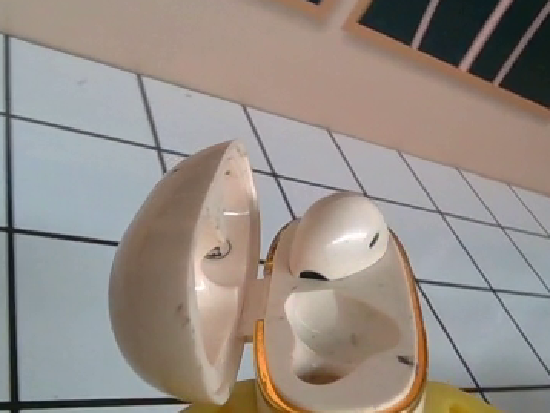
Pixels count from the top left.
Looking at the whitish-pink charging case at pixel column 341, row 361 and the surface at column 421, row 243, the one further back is the surface at column 421, row 243.
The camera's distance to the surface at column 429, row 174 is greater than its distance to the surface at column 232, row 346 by 58.1 cm.
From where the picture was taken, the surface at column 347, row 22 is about 53.3 cm away.
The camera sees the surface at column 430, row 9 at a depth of 55.0 cm.
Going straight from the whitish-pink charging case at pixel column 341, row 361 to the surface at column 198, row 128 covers 42.4 cm.
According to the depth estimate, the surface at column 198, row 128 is 49.1 cm from the camera.
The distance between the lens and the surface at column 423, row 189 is 62.3 cm.
